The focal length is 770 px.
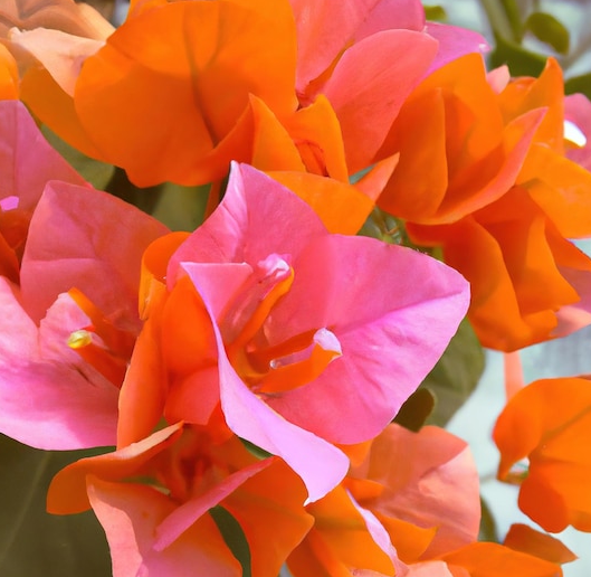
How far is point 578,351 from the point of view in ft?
1.12

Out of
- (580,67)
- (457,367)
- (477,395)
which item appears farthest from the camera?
(580,67)

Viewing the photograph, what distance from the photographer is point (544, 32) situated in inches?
15.3

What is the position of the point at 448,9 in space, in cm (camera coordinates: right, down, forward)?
(9, -16, 43)

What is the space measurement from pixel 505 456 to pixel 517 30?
0.26 metres

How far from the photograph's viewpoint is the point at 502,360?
33 centimetres

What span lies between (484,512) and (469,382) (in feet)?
0.14

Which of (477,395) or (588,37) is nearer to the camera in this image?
(477,395)

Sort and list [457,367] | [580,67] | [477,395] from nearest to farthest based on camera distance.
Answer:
[457,367] → [477,395] → [580,67]

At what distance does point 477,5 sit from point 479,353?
0.27m

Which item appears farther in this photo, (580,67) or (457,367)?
(580,67)

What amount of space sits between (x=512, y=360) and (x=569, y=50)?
24 cm

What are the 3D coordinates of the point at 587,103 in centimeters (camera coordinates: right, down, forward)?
(8, -5, 22)

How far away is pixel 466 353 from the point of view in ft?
0.79

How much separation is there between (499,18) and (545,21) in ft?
0.07

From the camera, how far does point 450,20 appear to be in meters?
0.42

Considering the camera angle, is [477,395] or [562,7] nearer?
[477,395]

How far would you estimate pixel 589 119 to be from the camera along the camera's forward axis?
22 centimetres

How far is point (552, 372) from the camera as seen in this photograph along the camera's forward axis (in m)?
0.33

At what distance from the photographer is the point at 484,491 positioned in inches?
11.4

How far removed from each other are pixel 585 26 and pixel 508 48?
150 mm

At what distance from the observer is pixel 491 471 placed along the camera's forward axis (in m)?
0.29

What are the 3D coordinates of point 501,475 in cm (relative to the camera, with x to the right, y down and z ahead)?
(6, 5, 21)
